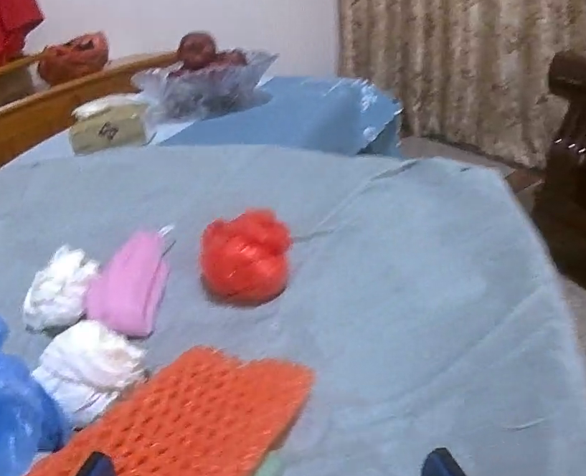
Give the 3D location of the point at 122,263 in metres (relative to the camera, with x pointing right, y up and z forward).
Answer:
(-0.111, -0.014, 0.274)

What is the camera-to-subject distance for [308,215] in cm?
36.4

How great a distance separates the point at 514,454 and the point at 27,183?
63.0 centimetres

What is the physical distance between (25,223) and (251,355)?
0.347m

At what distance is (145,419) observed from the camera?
152mm

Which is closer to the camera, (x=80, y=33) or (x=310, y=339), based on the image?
(x=310, y=339)

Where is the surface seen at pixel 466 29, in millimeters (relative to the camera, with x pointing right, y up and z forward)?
(832, 1057, 1862)

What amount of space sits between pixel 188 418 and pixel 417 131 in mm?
2344

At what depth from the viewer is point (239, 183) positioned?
1.427 ft

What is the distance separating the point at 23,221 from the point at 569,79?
47.78 inches

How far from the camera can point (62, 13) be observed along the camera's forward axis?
54.37 inches

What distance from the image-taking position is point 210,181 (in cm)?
44.9

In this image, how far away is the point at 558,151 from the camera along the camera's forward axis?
1032 millimetres

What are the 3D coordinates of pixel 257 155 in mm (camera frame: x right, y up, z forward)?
(-39, 96, 502)

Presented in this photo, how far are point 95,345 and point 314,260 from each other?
16.3 centimetres

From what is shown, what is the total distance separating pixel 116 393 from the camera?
0.182 m

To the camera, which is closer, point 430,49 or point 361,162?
point 361,162

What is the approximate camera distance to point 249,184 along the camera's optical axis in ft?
1.418

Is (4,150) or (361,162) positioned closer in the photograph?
(361,162)

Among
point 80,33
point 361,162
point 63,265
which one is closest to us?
point 63,265

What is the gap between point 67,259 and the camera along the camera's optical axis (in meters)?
0.278

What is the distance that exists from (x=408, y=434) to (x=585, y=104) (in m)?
1.213

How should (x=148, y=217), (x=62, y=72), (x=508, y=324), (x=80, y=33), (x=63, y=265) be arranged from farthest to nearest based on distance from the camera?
(x=80, y=33) > (x=62, y=72) > (x=148, y=217) > (x=63, y=265) > (x=508, y=324)
